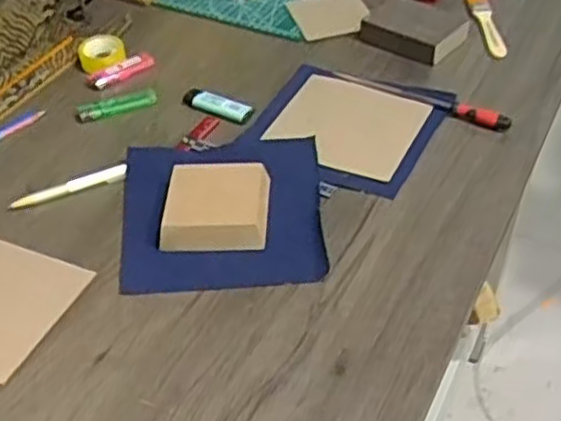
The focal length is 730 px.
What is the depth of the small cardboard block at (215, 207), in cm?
64.7
